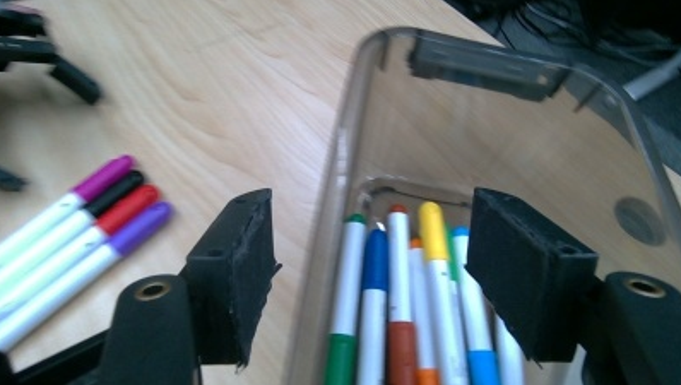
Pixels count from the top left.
**What is the distance between the camera and pixel (611, 48) (inches)?**
Pixel (611, 48) has a depth from the camera of 61.5 inches.

**How far is pixel (295, 31) from where the picture was taken (inches)?**
Pixel (295, 31) has a depth from the camera of 16.2 inches.

**What is the distance between the camera and pixel (377, 5) (inches)?**
From the viewpoint of this photo, pixel (377, 5) is 17.9 inches away.

**Which is nearest the camera out of pixel (474, 12) and pixel (5, 254)?**
Out of pixel (474, 12) and pixel (5, 254), closest to the camera is pixel (5, 254).

**Depth of pixel (565, 120) from the viewer (inches)?**
The range from the camera to pixel (565, 120) is 9.6 inches.

**Report the point-to-point distance between pixel (611, 48) and pixel (5, 254). Report lengths in inches.**
Straight-line distance, pixel (611, 48) to pixel (5, 254): 79.2 inches.

**Tell me the distance from the viewpoint to pixel (310, 302). Report lengths in inches.**
The camera depth at pixel (310, 302) is 5.2 inches.

